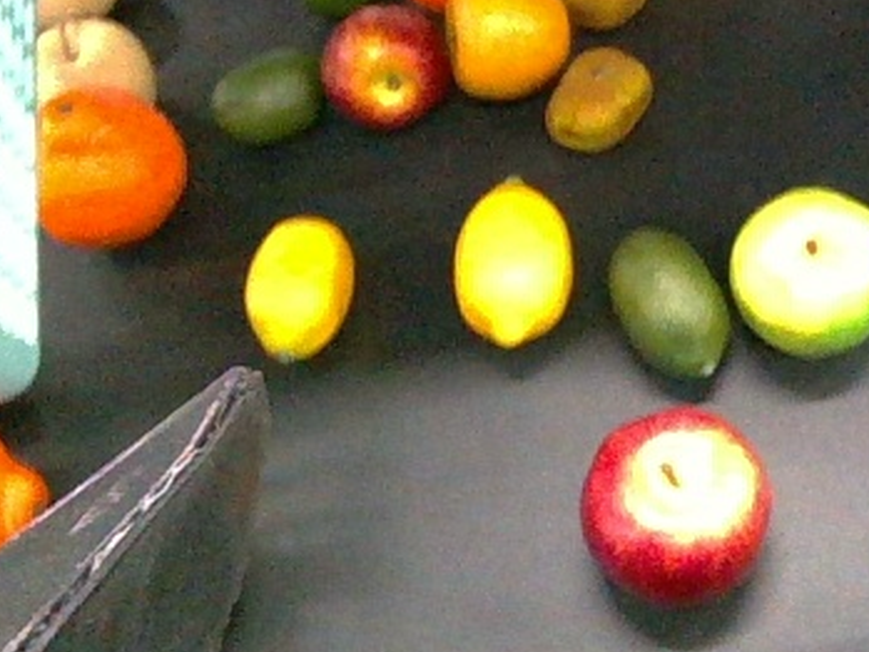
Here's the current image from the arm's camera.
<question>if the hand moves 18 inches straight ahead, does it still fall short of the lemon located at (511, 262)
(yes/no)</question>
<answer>no</answer>
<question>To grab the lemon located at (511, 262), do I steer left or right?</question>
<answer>left</answer>
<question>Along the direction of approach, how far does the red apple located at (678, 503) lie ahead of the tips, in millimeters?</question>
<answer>around 218 millimeters</answer>
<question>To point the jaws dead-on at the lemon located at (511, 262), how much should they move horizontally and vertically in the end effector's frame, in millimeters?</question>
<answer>left by 47 millimeters, down by 227 millimeters</answer>
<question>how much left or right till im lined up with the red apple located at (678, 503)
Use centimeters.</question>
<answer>right by 3.1 centimeters</answer>
